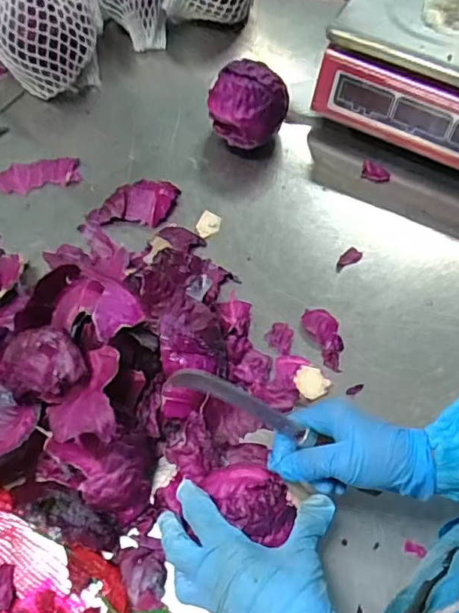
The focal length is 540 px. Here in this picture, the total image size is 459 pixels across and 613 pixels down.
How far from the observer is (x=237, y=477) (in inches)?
16.36

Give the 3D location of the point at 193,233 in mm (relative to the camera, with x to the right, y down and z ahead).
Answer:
(-41, -82, 669)

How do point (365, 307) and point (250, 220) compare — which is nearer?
point (365, 307)

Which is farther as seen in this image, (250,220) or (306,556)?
(250,220)

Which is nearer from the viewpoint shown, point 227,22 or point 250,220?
point 250,220

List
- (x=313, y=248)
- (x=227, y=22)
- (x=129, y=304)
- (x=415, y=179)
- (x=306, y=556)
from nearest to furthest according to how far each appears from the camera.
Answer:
(x=306, y=556) < (x=129, y=304) < (x=313, y=248) < (x=415, y=179) < (x=227, y=22)

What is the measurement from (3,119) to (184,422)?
1.640 feet

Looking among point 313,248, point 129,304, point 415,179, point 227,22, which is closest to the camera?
point 129,304

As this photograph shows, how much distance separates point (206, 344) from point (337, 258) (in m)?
0.212

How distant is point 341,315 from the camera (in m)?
0.603

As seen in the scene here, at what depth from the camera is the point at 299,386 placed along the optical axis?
21.58 inches

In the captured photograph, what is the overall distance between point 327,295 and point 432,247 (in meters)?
0.139

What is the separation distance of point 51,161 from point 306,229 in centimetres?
33.6

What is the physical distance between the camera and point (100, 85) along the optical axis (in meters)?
0.814

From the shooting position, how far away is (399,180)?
2.399 feet

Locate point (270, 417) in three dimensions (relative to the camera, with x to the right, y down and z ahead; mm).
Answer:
(31, 86, 402)

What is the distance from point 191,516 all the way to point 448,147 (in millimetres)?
536

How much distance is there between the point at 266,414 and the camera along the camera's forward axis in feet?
1.310

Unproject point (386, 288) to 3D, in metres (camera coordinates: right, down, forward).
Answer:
(0.181, -0.018, 0.618)

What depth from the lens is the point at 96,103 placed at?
0.799 m

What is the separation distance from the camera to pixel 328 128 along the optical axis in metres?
0.747

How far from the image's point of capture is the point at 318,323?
59.1cm

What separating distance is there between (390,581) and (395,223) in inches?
15.90
